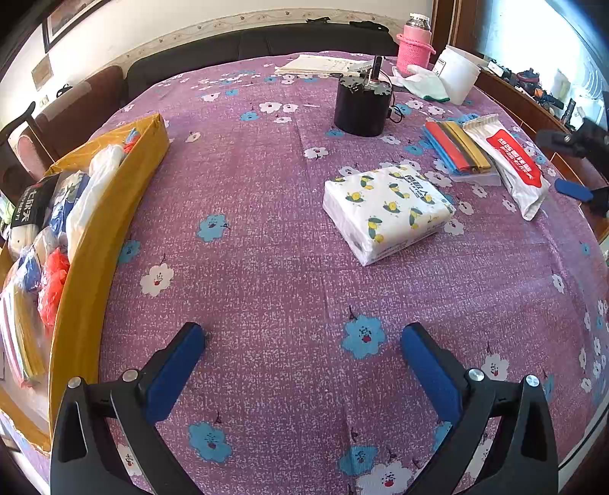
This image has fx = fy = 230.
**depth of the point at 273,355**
The distance from the camera to the point at 273,355 is 11 centimeters.

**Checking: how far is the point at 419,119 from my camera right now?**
The estimated depth of the point at 419,119 from the camera is 25 centimeters.

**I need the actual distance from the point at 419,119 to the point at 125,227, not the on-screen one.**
The point at 125,227 lies at a distance from the point at 419,119 of about 35 centimeters.

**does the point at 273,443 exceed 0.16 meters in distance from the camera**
No

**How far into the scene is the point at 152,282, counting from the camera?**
Looking through the camera, the point at 152,282 is about 13 centimeters away.

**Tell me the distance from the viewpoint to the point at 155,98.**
In this image, the depth of the point at 155,98 is roughly 35 centimeters.

